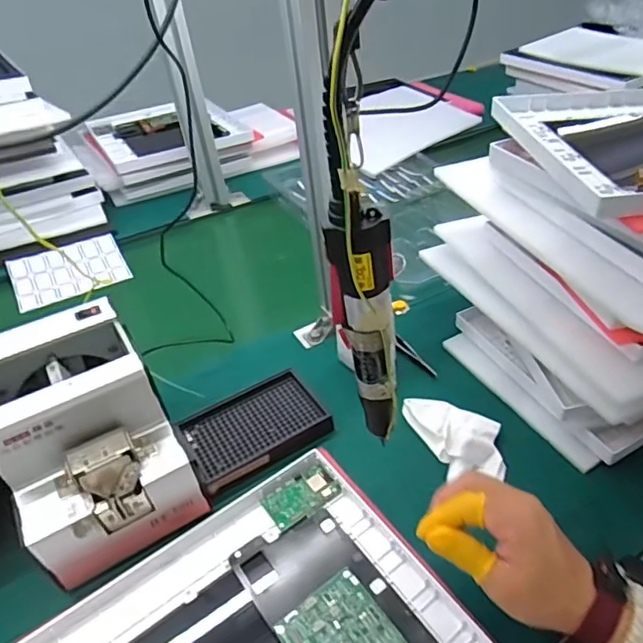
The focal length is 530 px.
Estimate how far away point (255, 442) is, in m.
0.543
